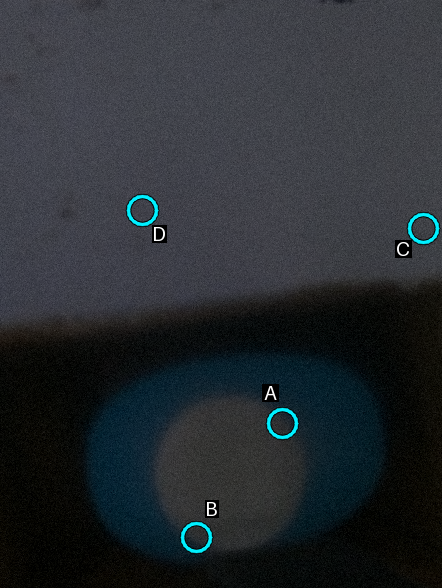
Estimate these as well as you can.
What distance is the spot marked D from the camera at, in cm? Roughly 33.4 cm from the viewpoint.
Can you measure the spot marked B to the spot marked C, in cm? Around 26.3 cm.
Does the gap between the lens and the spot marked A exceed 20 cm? No
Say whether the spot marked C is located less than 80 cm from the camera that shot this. Yes
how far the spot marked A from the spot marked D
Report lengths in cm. Close to 21.3 cm.
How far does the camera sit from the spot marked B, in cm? Maybe 13.8 cm.
